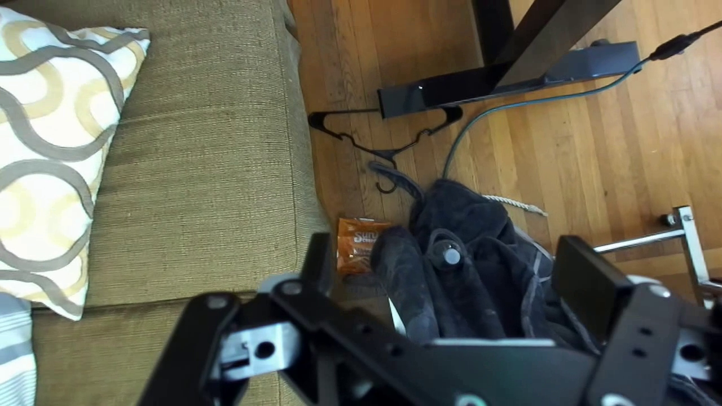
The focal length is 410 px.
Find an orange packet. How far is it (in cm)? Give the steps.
Position in the image: (359, 230)
Edge pixels: (363, 273), (364, 219)
Span in pixels = sqrt((364 - 363)^2 + (273 - 219)^2) = 54 px
Physical span: about 14.1 cm
Distance from the camera = focal length * physical span / span in pixels = 410 * 14.1 / 54 = 107.1 cm
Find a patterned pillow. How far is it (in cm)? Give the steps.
Position in the image: (69, 71)
Edge pixels: (31, 300), (73, 31)
Span in pixels = sqrt((73 - 31)^2 + (300 - 31)^2) = 272 px
Physical span: about 37.6 cm
Distance from the camera = focal length * physical span / span in pixels = 410 * 37.6 / 272 = 56.7 cm
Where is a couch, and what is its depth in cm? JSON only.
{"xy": [209, 215], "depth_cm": 63.7}
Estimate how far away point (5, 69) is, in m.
0.501
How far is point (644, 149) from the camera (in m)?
1.066
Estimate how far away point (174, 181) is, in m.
0.641
